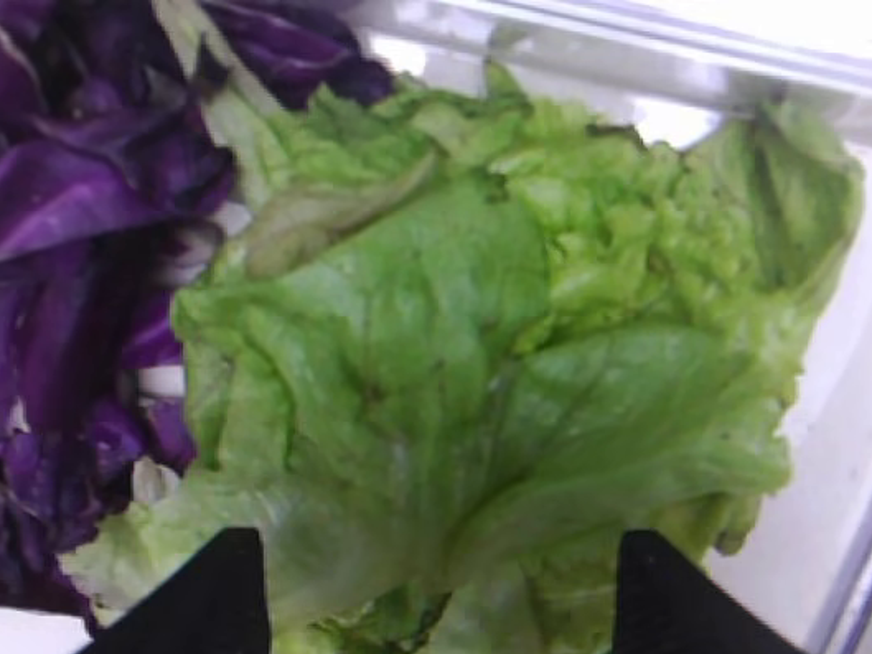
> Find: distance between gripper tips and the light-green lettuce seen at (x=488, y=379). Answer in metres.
Approximately 0.03 metres.
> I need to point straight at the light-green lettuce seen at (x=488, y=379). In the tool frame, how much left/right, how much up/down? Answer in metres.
Right: 0.01 metres, then up: 0.03 metres.
